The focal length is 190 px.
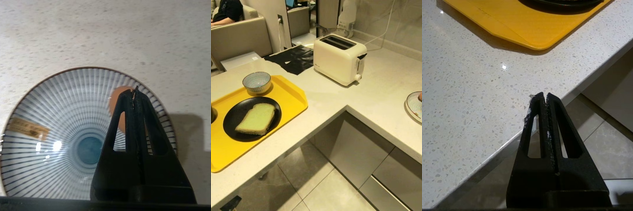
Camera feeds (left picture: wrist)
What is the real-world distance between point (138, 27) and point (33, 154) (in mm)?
209

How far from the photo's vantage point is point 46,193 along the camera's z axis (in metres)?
0.21

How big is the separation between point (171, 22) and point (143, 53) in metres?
0.06

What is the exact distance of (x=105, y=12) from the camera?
0.26m

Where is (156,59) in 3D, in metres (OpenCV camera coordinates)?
(0.068, -0.062, 0.251)

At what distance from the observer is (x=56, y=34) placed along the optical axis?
0.823ft

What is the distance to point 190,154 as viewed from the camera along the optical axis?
9.04 inches

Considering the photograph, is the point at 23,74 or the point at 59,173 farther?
the point at 23,74

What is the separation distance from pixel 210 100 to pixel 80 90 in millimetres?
170

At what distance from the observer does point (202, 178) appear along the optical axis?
0.23 m

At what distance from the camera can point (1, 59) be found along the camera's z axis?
0.795ft

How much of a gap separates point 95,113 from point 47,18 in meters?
0.14

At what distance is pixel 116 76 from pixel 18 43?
13.6 cm

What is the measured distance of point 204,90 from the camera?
246mm

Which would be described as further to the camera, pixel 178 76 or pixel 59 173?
pixel 178 76

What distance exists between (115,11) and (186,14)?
102mm

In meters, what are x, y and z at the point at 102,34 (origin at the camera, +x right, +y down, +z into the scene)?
(-0.003, -0.096, 0.254)

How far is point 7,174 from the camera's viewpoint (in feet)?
0.64

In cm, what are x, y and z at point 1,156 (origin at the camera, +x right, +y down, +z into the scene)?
(-10.3, 5.0, 19.3)

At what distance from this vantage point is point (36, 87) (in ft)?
0.68

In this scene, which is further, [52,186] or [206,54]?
[206,54]
